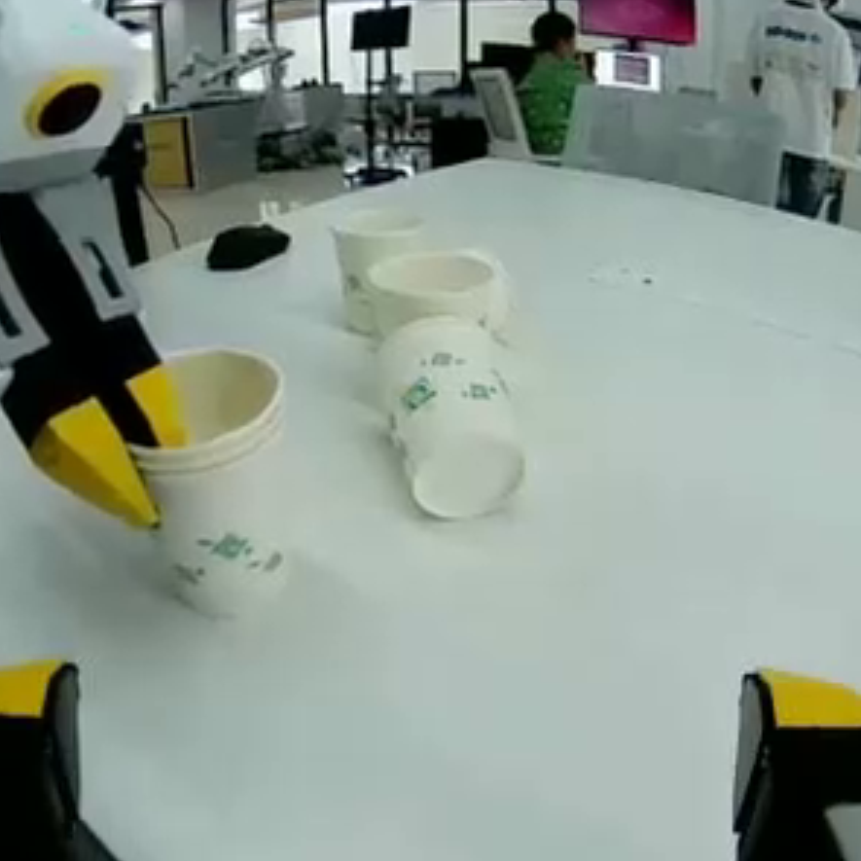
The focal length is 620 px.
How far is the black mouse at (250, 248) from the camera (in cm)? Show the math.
Physical size ~ 8.5 cm
Opposite edges: (211, 248), (287, 248)
Size in the image = 287 - 211 = 76 px
Distance = focal length * physical size / size in the image = 620 * 8.5 / 76 = 69.3 cm
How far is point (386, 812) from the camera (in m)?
0.162
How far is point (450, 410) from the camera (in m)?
0.275
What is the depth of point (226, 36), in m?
4.977
